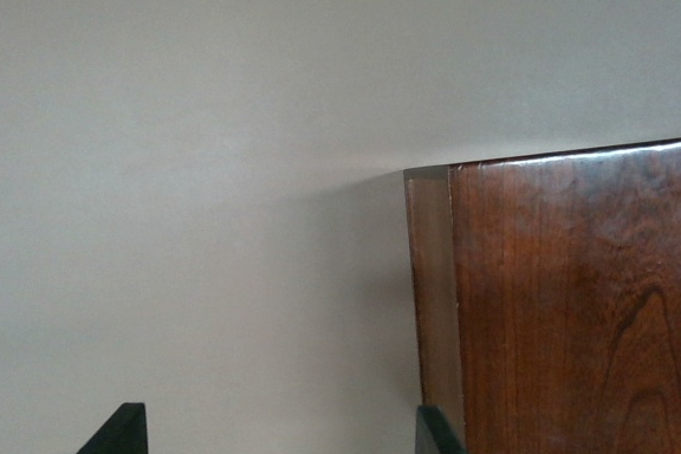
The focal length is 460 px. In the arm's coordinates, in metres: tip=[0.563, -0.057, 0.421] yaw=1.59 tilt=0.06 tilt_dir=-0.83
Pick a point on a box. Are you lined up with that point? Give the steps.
Box: at (566, 320)
Spot straight below the gripper: (317, 261)
Offset right in the picture ≈ 0.210 m
Offset up in the picture ≈ -0.021 m
Picture right, in the arm's axes = (cos(yaw), sin(yaw)) = (cos(1.59), sin(1.59)) = (-0.019, 1.000)
Picture up, in the arm's axes = (-sin(yaw), cos(yaw)) = (-1.000, -0.019)
Move = offset right × picture right + offset up × picture up = 0.210 × (-0.019, 1.000) + (-0.021) × (-1.000, -0.019) = (0.017, 0.210) m
Target = tip + move = (0.563, -0.057) + (0.017, 0.210) = (0.580, 0.153) m
Length of the move = √(0.017² + 0.210²) = 0.211 m
Lined up (within 0.02 m)? 0.211 ≥ 0.02, so no
